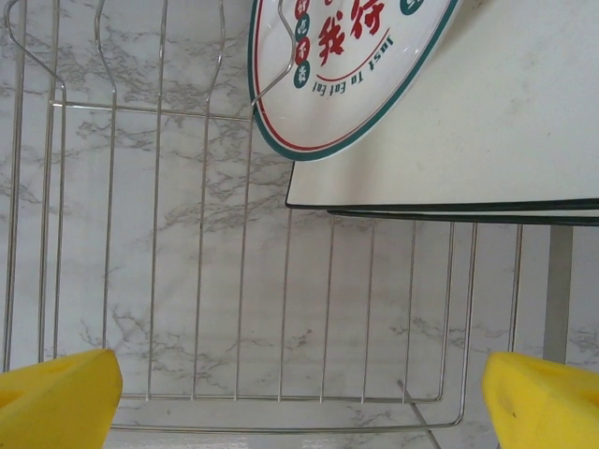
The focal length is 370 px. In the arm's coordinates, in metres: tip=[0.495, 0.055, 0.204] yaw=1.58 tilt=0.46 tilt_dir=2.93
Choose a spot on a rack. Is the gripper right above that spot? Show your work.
Rack: pixel (272, 428)
Going straight down, the gripper lands at: (276, 280)
Error right in the image ≈ -0.002 m
Error up in the image ≈ -0.114 m
Image right, in the arm's axes = (cos(yaw), sin(yaw)) = (cos(1.58), sin(1.58)) = (-0.009, 1.000)
Image up, in the arm's axes = (-sin(yaw), cos(yaw)) = (-1.000, -0.009)
Move = error right * image right + error up * image up = -0.002 * (-0.009, 1.000) + (-0.114) * (-1.000, -0.009) = (0.114, -0.001) m
New position = tip + move = (0.495, 0.055) + (0.114, -0.001) = (0.609, 0.054) m
Length of the move = sqrt(0.114^2 + (-0.001)^2) = 0.114 m
Lined up (within 0.02 m)? 0.114 >= 0.02, so no
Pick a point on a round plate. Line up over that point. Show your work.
Round plate: pixel (345, 65)
Going straight down, the gripper lands at: (276, 280)
Error right in the image ≈ 0.032 m
Error up in the image ≈ 0.121 m
Image right, in the arm's axes = (cos(yaw), sin(yaw)) = (cos(1.58), sin(1.58)) = (-0.009, 1.000)
Image up, in the arm's axes = (-sin(yaw), cos(yaw)) = (-1.000, -0.009)
Move = error right * image right + error up * image up = 0.032 * (-0.009, 1.000) + 0.121 * (-1.000, -0.009) = (-0.121, 0.031) m
New position = tip + move = (0.495, 0.055) + (-0.121, 0.031) = (0.374, 0.086) m
Length of the move = sqrt((-0.121)^2 + 0.031^2) = 0.125 m
Already lined up (within 0.02 m)? 0.125 >= 0.02, so no
